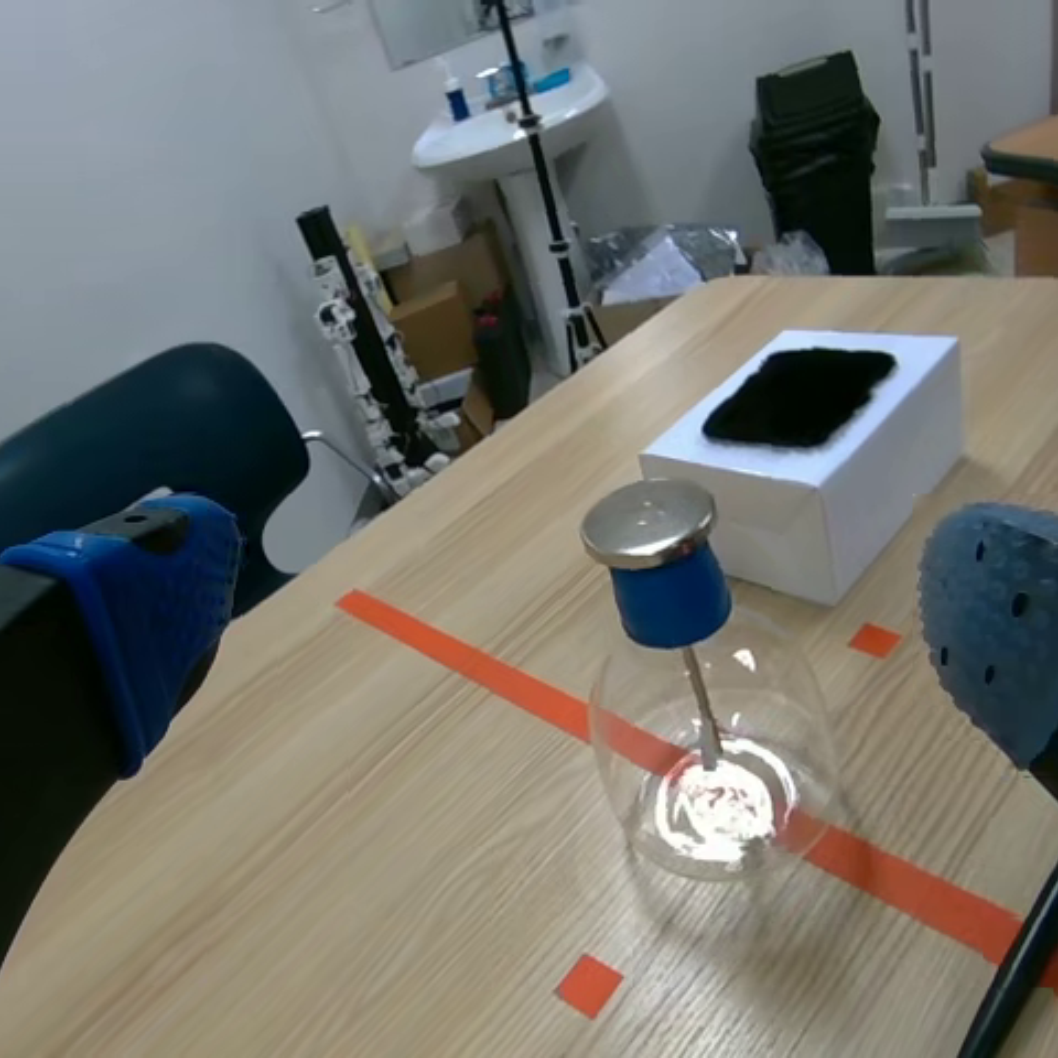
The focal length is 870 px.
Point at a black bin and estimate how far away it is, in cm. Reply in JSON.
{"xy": [818, 133], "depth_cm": 214.6}
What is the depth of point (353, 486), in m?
2.171
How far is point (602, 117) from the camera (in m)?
2.276
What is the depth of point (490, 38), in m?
2.365
